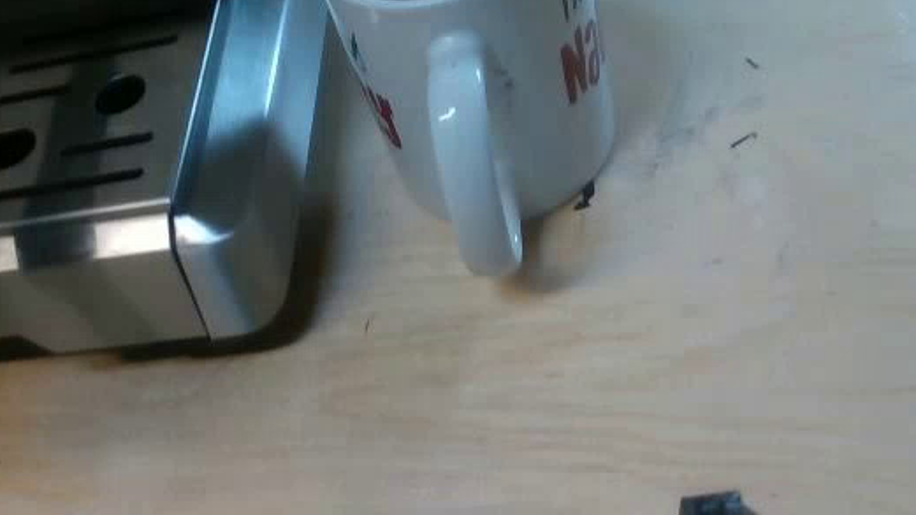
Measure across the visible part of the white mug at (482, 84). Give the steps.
Real size ≈ 7.8 cm
Edges: (367, 99), (606, 68)
Size in the image = √((606 − 367)² + (99 − 68)²) = 241 px
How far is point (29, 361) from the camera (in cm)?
39.2
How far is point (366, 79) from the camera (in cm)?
33.8
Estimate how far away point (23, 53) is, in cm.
39.9
